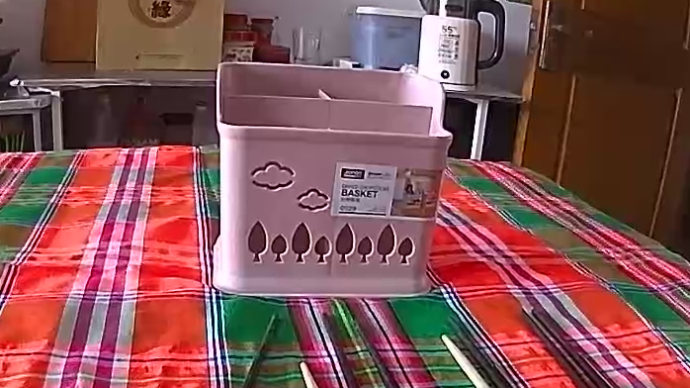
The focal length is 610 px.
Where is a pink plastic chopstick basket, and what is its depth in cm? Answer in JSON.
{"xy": [333, 159], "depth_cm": 36.2}
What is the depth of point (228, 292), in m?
0.384
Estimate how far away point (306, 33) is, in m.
1.562
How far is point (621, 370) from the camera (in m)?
0.323
